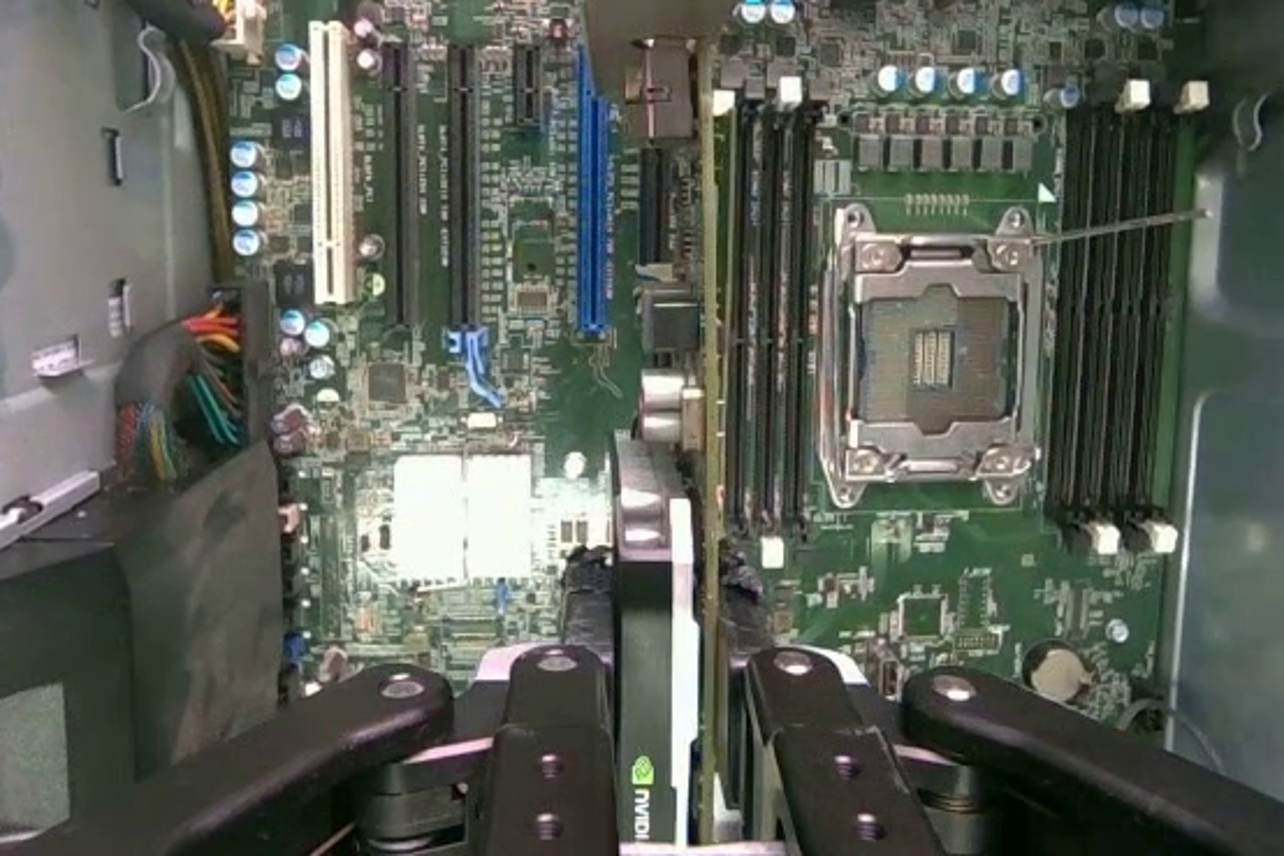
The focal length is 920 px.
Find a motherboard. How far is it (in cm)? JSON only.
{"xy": [455, 221], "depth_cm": 29.1}
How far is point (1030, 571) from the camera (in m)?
0.32
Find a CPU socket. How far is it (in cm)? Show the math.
Position in the image: (932, 318)
Opposite edges: (926, 479), (933, 235)
Size in the image = √((933 − 926)² + (479 − 235)²) = 244 px
Actual size ≈ 8.2 cm
Depth = focal length × actual size ÷ size in the image = 920 × 8.2 ÷ 244 = 30.9 cm
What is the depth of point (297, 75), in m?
0.28
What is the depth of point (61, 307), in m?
0.21
